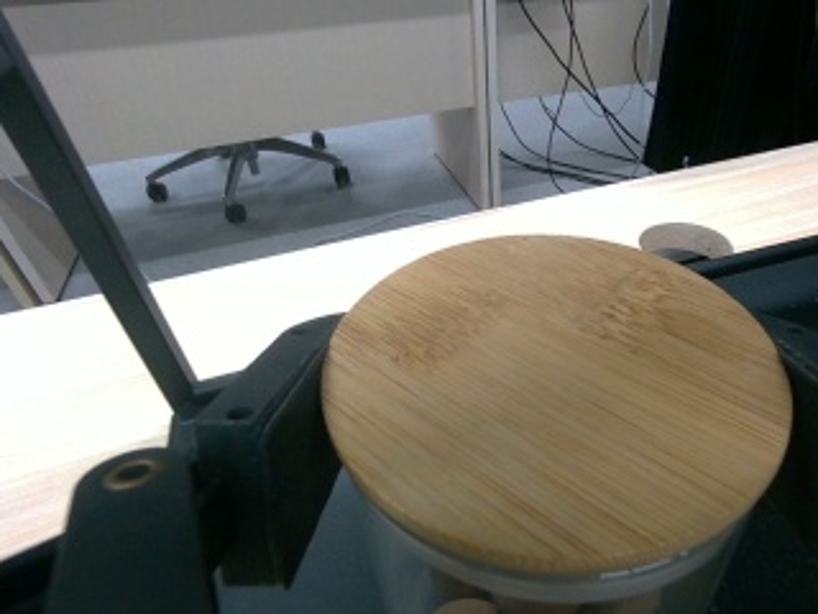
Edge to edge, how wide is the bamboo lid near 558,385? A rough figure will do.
2 inches
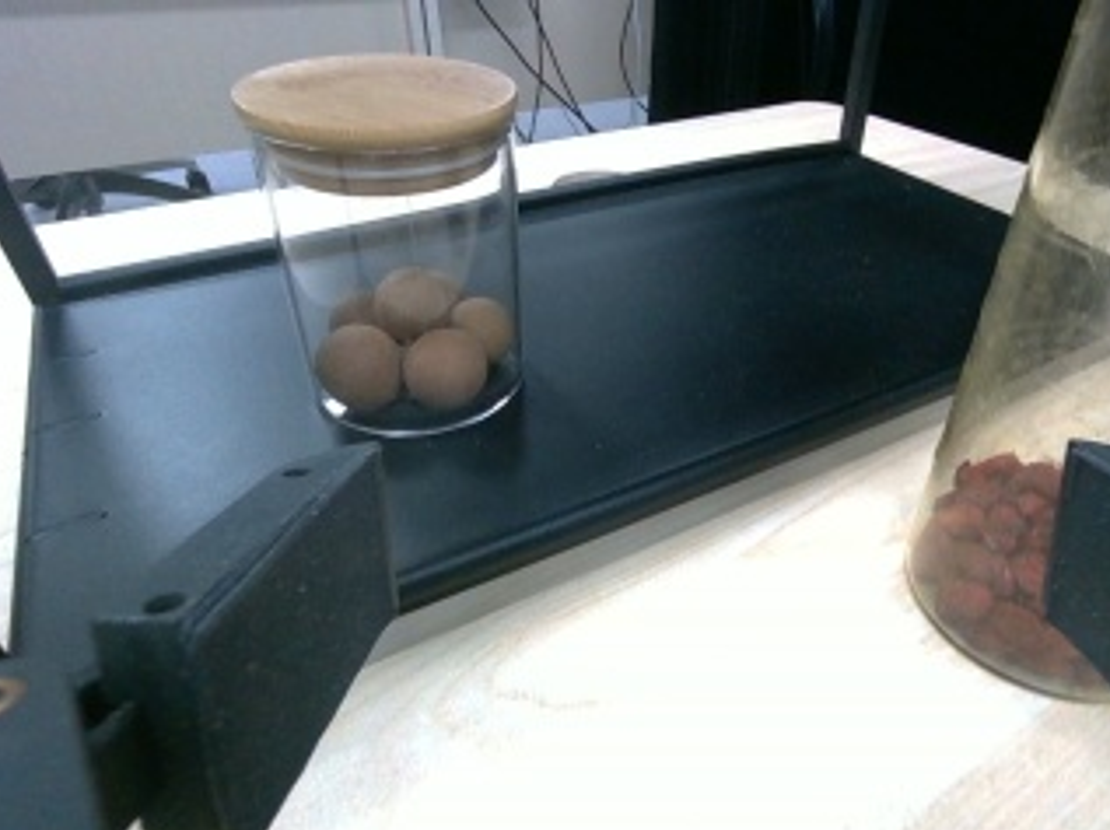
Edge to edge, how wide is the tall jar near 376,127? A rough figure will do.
2 inches
